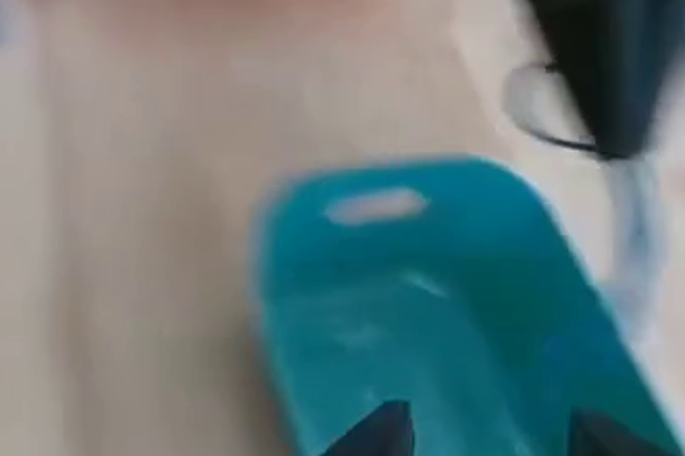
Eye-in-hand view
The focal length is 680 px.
Taken left-right from the claw, the teal basket at (436, 309) is located 0.8 cm left.
Ignoring sideways offset, the teal basket at (436, 309) is ahead of the fingertips along the gripper's axis by 15.2 cm.
